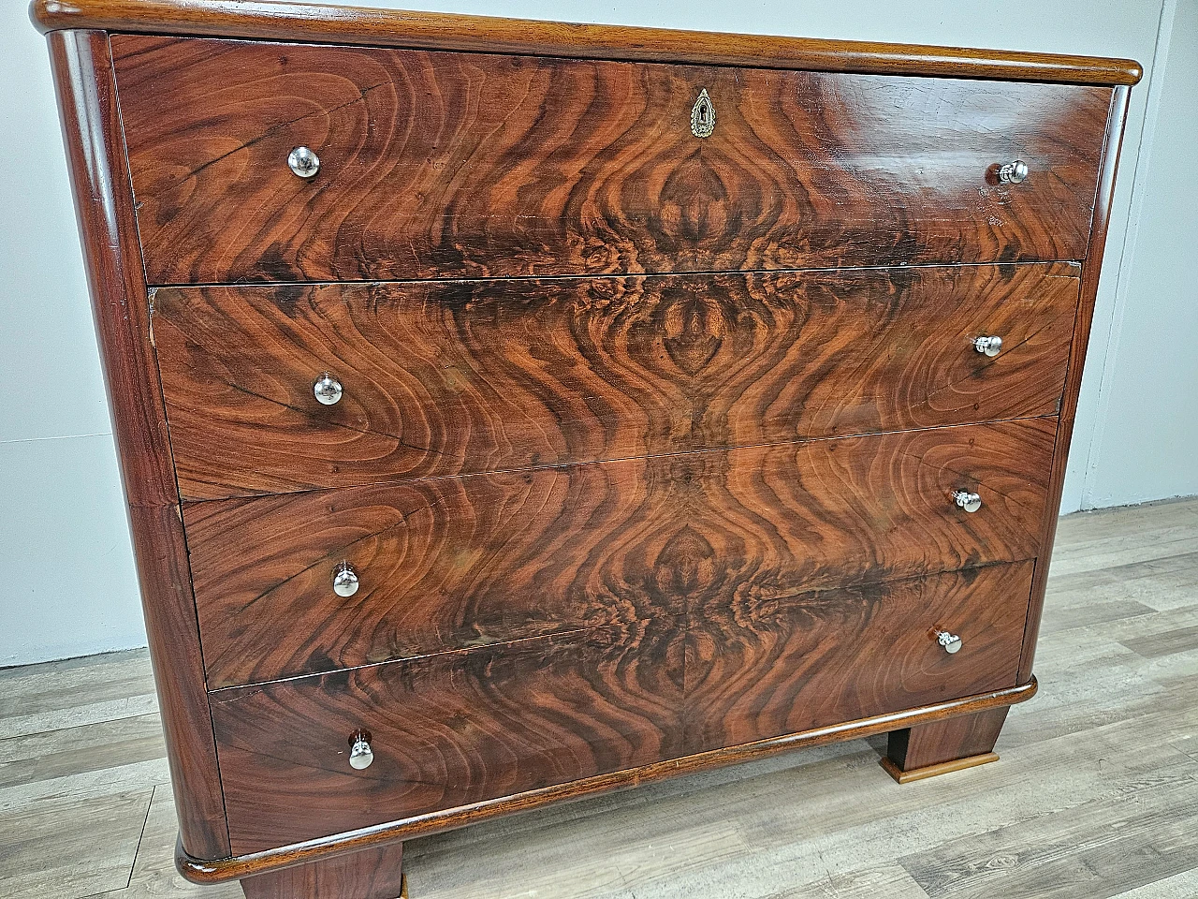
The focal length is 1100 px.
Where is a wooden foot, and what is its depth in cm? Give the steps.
Position in the image: (943, 745)
Endpoints: (882, 765), (1001, 727)
Span in the image = √((1001 - 882)² + (765 - 727)²) = 125 px
Actual span ≈ 16.4 cm
Distance from the camera = focal length × actual span / span in the image = 1100 × 16.4 / 125 = 144.3 cm
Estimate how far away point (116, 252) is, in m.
0.95
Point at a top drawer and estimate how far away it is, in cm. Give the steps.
Position in the image: (580, 165)
Endpoints: (135, 157), (1090, 171)
Span in the image = √((1090 - 135)² + (171 - 157)²) = 955 px
Actual span ≈ 90.7 cm
Distance from the camera = focal length × actual span / span in the image = 1100 × 90.7 / 955 = 104.5 cm
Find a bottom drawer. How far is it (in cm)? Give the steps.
Position in the image: (600, 700)
Endpoints: (223, 772), (1026, 611)
Span in the image = √((1026 - 223)² + (772 - 611)²) = 819 px
Actual span ≈ 90.4 cm
Distance from the camera = focal length × actual span / span in the image = 1100 × 90.4 / 819 = 121.4 cm
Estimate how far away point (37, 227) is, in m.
1.51
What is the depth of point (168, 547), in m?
1.03
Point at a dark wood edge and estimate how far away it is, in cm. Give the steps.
Position in the image: (582, 791)
Endpoints: (187, 876), (1031, 689)
Span in the image = √((1031 - 187)² + (876 - 689)²) = 864 px
Actual span ≈ 95.9 cm
Distance from the camera = focal length × actual span / span in the image = 1100 × 95.9 / 864 = 122.1 cm
